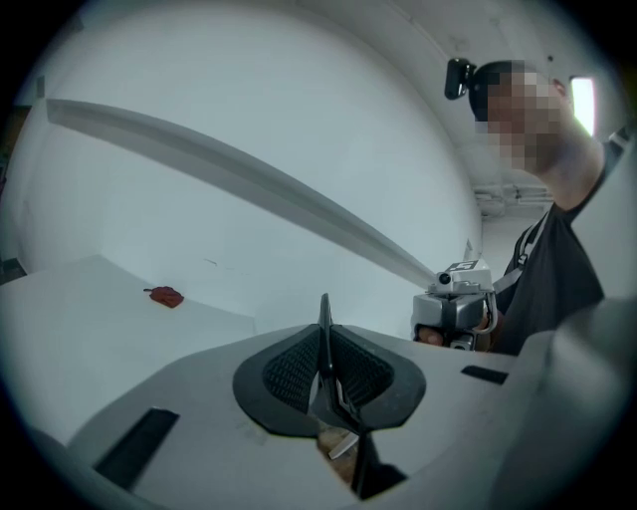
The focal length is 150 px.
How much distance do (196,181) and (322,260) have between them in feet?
2.25

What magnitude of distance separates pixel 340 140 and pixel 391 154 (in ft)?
1.07

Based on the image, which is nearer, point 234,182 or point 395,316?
point 234,182

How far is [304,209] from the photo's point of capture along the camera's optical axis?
0.69 metres

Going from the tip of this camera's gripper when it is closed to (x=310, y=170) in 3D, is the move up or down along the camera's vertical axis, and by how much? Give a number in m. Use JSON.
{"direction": "up", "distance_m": 0.373}

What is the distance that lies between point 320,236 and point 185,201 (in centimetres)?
63.3

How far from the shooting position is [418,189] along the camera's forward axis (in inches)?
31.99

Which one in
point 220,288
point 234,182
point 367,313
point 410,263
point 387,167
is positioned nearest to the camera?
point 234,182

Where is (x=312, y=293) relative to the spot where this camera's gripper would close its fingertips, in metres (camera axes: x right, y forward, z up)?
(-0.050, 0.672, -0.156)

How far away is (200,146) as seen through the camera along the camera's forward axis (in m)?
0.45

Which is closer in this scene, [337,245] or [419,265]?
[337,245]

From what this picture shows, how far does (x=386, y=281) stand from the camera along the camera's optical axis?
3.264 feet

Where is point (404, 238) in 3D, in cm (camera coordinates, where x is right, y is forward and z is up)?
(49.1, 80.3, 9.0)

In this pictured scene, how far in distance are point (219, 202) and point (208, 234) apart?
0.14 metres

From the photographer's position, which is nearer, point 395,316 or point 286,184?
point 286,184

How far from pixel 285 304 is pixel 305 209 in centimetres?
48.1

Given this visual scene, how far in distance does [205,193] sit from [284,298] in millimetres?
597

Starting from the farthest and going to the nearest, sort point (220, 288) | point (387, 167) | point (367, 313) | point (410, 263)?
point (410, 263), point (367, 313), point (387, 167), point (220, 288)

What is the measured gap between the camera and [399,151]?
0.71 m

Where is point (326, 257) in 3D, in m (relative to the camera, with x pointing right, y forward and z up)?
(0.037, 0.779, -0.018)

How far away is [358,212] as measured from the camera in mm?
647

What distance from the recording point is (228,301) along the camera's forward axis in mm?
623

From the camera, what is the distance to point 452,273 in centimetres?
17.3

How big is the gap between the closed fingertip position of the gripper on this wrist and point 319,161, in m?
0.60

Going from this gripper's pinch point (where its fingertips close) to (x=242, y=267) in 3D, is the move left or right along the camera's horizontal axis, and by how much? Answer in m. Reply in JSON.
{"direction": "left", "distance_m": 0.354}

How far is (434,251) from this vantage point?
3.244 feet

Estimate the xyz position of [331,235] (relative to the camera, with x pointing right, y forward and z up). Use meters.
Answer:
(0.062, 0.765, 0.095)
